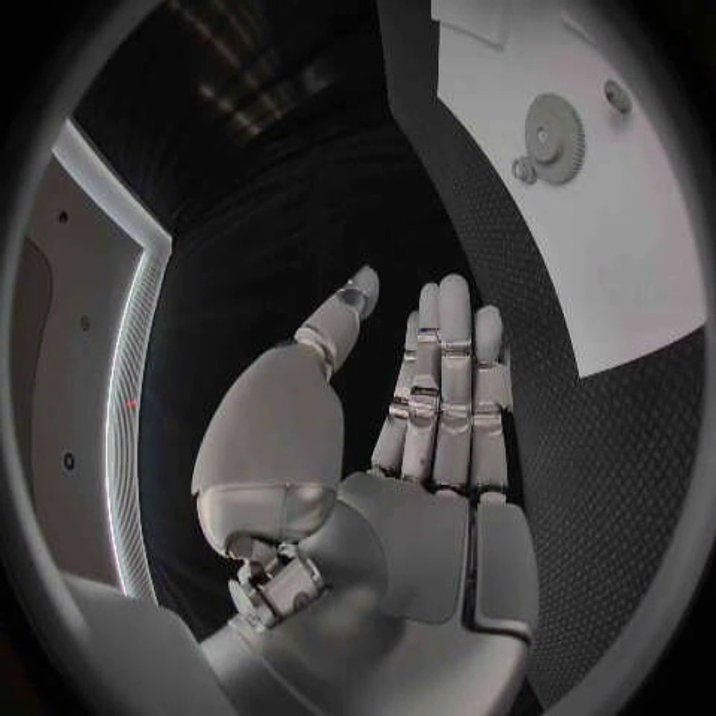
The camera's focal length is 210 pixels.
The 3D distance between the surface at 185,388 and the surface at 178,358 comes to 0.180 meters.
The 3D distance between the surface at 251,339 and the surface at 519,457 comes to 0.842 meters.
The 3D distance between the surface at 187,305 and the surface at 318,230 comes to 0.855 meters.
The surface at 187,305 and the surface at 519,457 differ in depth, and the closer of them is the surface at 519,457.
